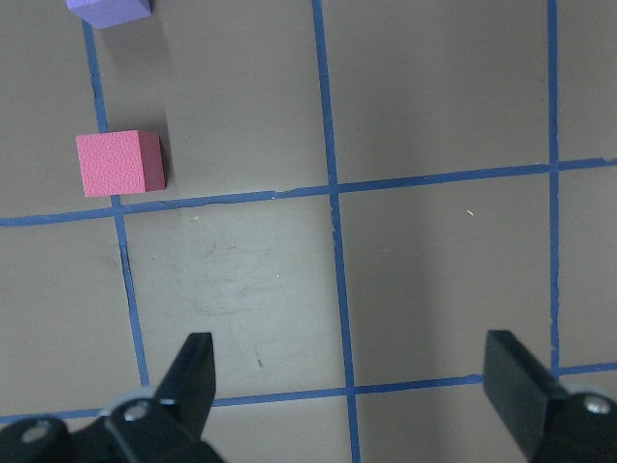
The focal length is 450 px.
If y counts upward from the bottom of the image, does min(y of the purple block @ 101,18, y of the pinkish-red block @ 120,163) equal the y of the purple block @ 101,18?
No
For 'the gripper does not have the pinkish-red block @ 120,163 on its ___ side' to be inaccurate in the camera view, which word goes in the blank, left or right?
Left
